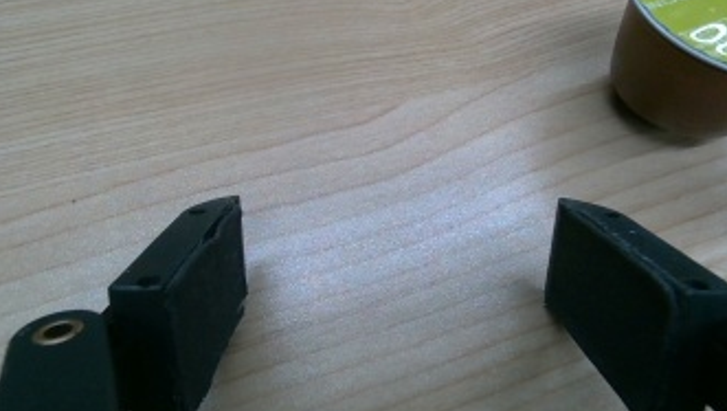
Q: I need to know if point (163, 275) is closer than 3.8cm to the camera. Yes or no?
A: no
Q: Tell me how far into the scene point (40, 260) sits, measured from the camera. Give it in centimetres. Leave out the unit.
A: 11.0
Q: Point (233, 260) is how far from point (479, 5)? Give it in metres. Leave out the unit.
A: 0.119
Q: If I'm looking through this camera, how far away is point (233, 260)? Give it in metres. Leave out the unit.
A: 0.089
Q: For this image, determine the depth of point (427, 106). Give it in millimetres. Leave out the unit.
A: 135
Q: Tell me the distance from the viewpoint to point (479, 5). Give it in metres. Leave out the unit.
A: 0.156
